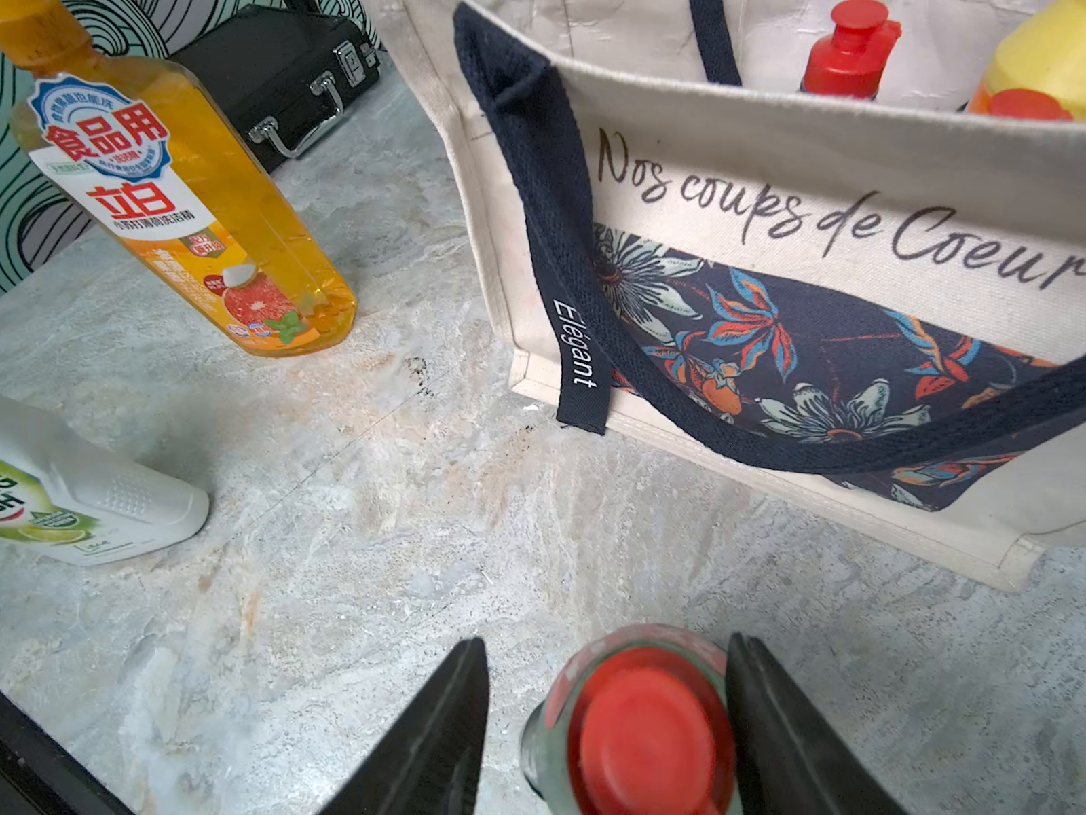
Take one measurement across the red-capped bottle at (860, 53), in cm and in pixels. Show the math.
Real size ≈ 2.7 cm
Opposite edges: (823, 38), (885, 64)
Size in the image = √((885 − 823)² + (64 − 38)²) = 67 px
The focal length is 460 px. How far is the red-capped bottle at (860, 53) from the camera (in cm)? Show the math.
Distance = focal length × real size ÷ size in the image = 460 × 2.7 ÷ 67 = 18.5 cm
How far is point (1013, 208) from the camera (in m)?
0.125
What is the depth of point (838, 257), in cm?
16.8
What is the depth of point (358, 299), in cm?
42.2
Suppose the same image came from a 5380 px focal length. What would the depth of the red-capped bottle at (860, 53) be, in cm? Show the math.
Distance = focal length × real size ÷ size in the image = 5380 × 2.7 ÷ 67 = 216.8 cm
